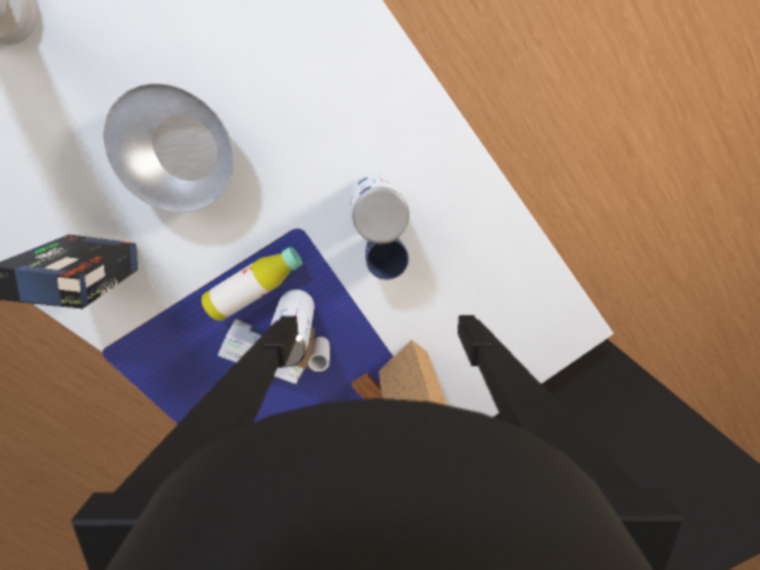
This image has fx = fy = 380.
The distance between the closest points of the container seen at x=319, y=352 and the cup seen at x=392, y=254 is 5.9 inches.
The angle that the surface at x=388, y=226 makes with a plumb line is 90°.
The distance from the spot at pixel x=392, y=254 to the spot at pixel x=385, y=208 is 6.0 inches.
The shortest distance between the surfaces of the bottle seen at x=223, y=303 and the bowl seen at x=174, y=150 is 3.8 inches.
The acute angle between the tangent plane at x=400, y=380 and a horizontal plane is 90°.
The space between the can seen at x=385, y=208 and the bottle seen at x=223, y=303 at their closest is 4.0 inches.
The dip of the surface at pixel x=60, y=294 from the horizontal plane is 0°.
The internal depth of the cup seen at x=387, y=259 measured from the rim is 2.5 inches.
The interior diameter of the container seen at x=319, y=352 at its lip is 1.0 inches.
